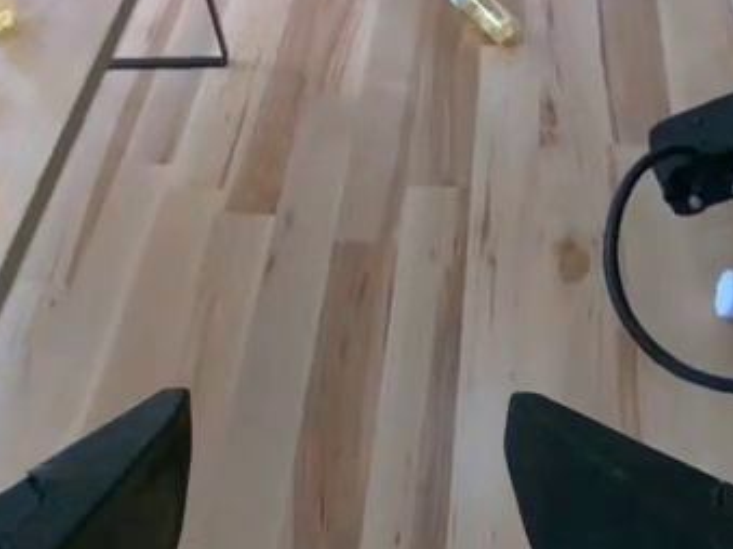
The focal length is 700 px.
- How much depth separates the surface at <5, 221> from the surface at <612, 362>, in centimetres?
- About 10.1 cm.
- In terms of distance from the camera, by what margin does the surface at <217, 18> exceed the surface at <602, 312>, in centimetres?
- Looks like 14.3 cm.
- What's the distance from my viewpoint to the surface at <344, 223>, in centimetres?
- Around 48.4 cm.
